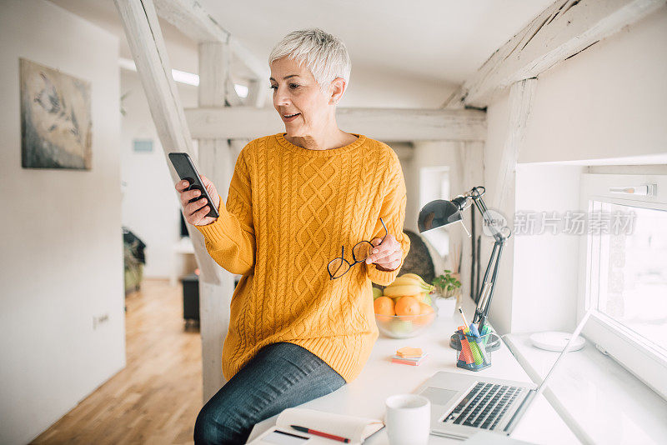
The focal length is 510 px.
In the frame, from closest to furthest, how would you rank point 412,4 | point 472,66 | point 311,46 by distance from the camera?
point 311,46 → point 412,4 → point 472,66

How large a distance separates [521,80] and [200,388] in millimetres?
2494

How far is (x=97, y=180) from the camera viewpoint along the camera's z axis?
316 cm

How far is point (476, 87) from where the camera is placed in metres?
2.13

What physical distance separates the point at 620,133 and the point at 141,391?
2916mm

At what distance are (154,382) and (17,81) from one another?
1.89 m

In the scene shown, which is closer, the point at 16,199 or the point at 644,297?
the point at 644,297

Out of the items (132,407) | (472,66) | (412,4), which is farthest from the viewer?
(132,407)

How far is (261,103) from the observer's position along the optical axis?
475 cm

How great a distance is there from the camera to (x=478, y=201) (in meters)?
1.58

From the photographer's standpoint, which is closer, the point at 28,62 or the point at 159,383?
the point at 28,62

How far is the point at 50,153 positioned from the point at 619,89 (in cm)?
260

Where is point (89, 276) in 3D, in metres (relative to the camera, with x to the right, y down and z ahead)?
(-1.47, 0.32, 3.07)

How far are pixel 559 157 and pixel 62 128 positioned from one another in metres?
2.51

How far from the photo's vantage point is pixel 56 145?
2709 millimetres

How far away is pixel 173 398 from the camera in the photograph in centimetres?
297

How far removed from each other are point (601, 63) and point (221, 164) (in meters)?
1.62

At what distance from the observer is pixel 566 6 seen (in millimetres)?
1209

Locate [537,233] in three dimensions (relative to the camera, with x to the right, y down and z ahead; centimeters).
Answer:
(74, 4, 186)

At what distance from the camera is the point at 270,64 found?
53.5 inches

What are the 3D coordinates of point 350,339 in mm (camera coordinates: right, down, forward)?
(47, 322, 1408)

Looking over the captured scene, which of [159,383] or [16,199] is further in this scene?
[159,383]

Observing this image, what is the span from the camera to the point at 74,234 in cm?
291
